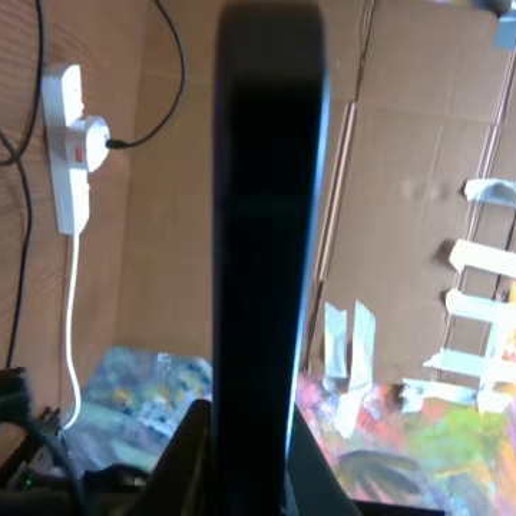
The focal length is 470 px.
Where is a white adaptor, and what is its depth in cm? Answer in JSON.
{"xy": [78, 136], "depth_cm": 49.8}
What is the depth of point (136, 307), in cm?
103.8
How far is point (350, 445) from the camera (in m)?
1.11
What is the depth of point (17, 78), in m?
0.43
